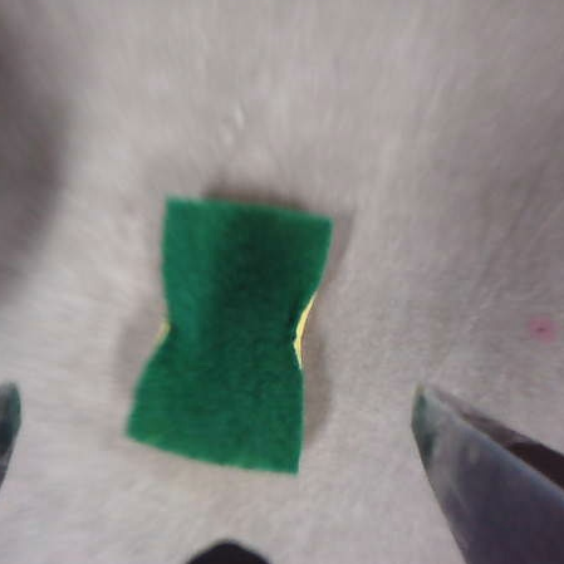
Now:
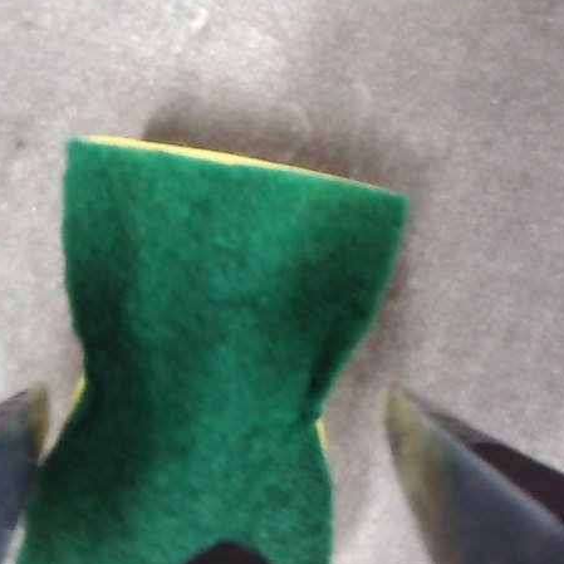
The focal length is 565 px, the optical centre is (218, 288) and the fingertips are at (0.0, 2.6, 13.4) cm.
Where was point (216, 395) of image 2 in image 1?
[239, 317]
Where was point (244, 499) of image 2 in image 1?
[253, 374]
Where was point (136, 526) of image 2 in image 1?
[196, 391]
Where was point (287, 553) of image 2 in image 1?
[277, 406]
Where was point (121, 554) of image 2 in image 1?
[188, 406]
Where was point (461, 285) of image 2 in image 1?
[377, 278]
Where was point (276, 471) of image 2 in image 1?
[271, 363]
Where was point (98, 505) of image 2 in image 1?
[175, 382]
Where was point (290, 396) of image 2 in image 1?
[278, 324]
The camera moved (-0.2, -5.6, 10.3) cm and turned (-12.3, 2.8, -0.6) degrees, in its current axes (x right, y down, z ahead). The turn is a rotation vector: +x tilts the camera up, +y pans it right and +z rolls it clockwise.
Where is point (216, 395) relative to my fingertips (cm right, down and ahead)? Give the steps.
Match in image 1: (239, 317)
Lens distortion: small
Without the rotation = (239, 317) rotated by (12.3, -2.8, 0.6) degrees = (212, 195)
Shift in y = 195 - 395 = -200 px
Pixels from centre = 195 - 288 = -93 px
Depth = (focal length · move down - pixels from centre · move ahead) / shift = (565 · (-5.6) - (-93) · 10.3) / (-200) = (-3164 - (-957.9)) / (-200) = -2206.1 / (-200) = 11.0 cm
Right of the camera = (x - centre x) · depth / focal length = (216 - 218) · 11.0 / 565 = 0.0 cm
Down from the camera = (y - centre y) · depth / focal length = (395 - 288) · 11.0 / 565 = 2.1 cm
Offset = (right, down, depth) - fingertips = (0.0, 2.1, 11.0) - (0.0, 2.6, 13.4) = (0.0, -0.5, -2.4) cm
Would closing now pinch that exact spot? maybe
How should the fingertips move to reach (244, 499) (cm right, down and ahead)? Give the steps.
Match in image 1: (253, 374)
Lens distortion: small
Without the rotation = (253, 374) rotated by (12.3, -2.8, 0.6) degrees = (225, 252)
Shift in y = 252 - 499 = -247 px
Pixels from centre = 252 - 288 = -36 px
Depth = (focal length · move down - pixels from centre · move ahead) / shift = (565 · (-5.6) - (-36) · 10.3) / (-247) = (-3164 - (-370.8)) / (-247) = -2793.2 / (-247) = 11.3 cm
Right of the camera = (x - centre x) · depth / focal length = (244 - 218) · 11.3 / 565 = 0.5 cm
Down from the camera = (y - centre y) · depth / focal length = (499 - 288) · 11.3 / 565 = 4.2 cm
Offset = (right, down, depth) - fingertips = (0.5, 4.2, 11.3) - (0.0, 2.6, 13.4) = (0.5, 1.6, -2.1) cm
Would closing now pinch that exact spot? maybe
